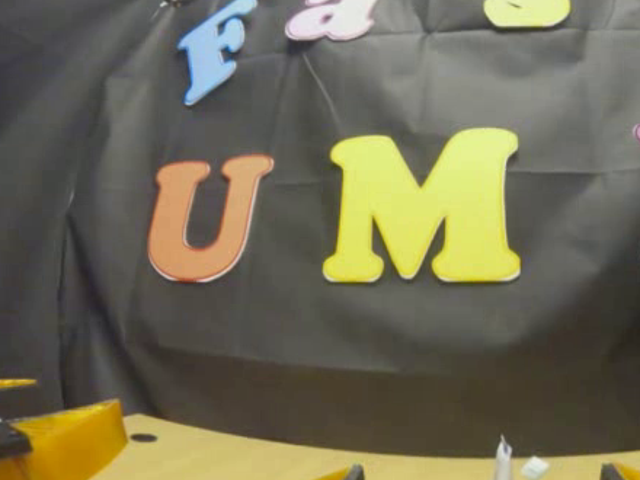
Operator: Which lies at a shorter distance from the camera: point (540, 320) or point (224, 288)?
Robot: point (540, 320)
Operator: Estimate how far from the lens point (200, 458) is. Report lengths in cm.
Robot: 69.0 centimetres
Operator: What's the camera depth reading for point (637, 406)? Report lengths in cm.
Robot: 57.7 centimetres
